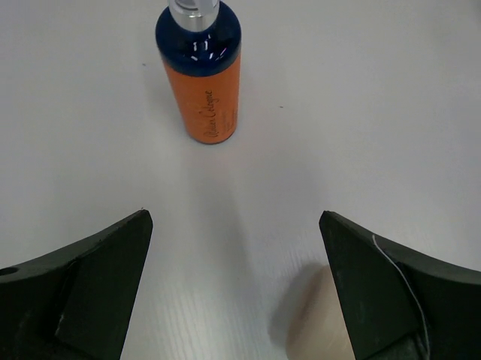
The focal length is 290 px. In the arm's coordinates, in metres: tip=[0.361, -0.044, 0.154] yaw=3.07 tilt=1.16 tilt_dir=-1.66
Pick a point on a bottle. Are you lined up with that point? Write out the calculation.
Bottle: at (198, 31)
Where the gripper would land if lowered straight down: (234, 243)
Gap right in the picture ≈ -0.025 m
Gap up in the picture ≈ 0.107 m
Picture right, in the arm's axes = (cos(yaw), sin(yaw)) = (cos(3.07), sin(3.07)) = (-0.997, 0.072)
Picture up, in the arm's axes = (-sin(yaw), cos(yaw)) = (-0.072, -0.997)
Move = gap right · picture right + gap up · picture up = -0.025 · (-0.997, 0.072) + 0.107 · (-0.072, -0.997) = (0.017, -0.108) m
New position = tip + move = (0.361, -0.044) + (0.017, -0.108) = (0.378, -0.152) m
Length of the move = √(0.017² + (-0.108)²) = 0.109 m
Lined up (within 0.02 m)? 0.109 ≥ 0.02, so no
